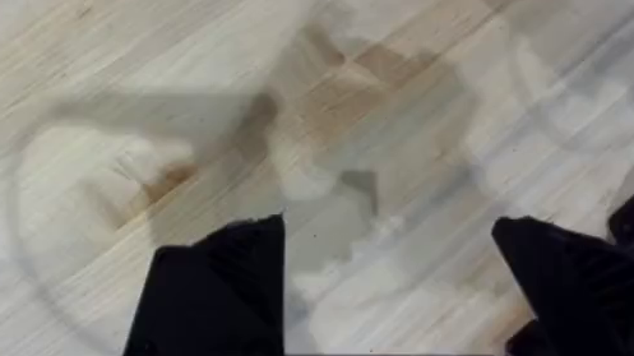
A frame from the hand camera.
Q1. How far does the camera sit from the surface at (342, 119)?
A1. 41.2 cm

Q2. Between the surface at (7, 7) and the surface at (339, 47), what's closest to the camera?
A2. The surface at (7, 7)

Q3. Figure out whether the surface at (445, 348) or the surface at (81, 98) is nearer the camera.
A3. The surface at (81, 98)

Q4. Measure the straight-line distance from the surface at (81, 98) to the surface at (398, 179).
A4. 27.6 cm

Q5. what is distance of the surface at (398, 179) to the camera
A5. 43.1 cm

Q6. Distance between the surface at (342, 119) and the surface at (445, 348) please
A6. 24.3 cm

Q7. What is the depth value of the surface at (206, 190)?
A7. 37.7 cm

